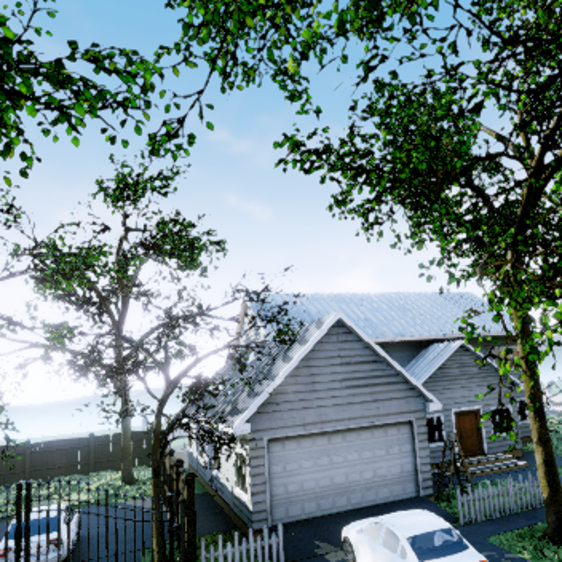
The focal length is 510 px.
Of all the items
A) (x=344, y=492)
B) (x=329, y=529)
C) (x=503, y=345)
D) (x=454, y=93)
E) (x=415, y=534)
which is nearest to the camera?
(x=454, y=93)

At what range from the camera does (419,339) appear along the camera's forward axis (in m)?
25.5

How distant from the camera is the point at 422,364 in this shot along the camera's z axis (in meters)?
23.8

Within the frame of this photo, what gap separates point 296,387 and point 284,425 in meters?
1.19

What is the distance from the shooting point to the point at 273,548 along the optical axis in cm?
1294

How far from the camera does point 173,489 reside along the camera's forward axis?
1768 centimetres

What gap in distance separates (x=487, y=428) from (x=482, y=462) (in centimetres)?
200

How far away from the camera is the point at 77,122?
7710 mm

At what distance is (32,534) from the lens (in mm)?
15180

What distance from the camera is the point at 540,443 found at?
41.0ft

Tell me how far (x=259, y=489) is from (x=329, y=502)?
2.29 m

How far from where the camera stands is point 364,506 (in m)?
15.6

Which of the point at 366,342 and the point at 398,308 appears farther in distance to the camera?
the point at 398,308

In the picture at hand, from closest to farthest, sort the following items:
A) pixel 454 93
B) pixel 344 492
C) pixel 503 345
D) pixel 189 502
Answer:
pixel 454 93
pixel 189 502
pixel 344 492
pixel 503 345

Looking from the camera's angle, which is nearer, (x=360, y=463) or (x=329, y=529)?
(x=329, y=529)

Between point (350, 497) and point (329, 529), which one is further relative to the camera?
point (350, 497)

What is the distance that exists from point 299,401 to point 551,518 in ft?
25.4

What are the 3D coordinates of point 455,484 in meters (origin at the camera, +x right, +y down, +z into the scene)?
(6.97, 8.10, 19.02)

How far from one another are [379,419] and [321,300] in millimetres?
13601

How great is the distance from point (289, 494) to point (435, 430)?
9.64 meters

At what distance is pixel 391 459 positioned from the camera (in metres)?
16.2

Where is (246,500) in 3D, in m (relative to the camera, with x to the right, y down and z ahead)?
(-0.88, 6.59, 15.41)

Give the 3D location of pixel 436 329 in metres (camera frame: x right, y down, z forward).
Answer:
(8.53, 2.71, 26.44)
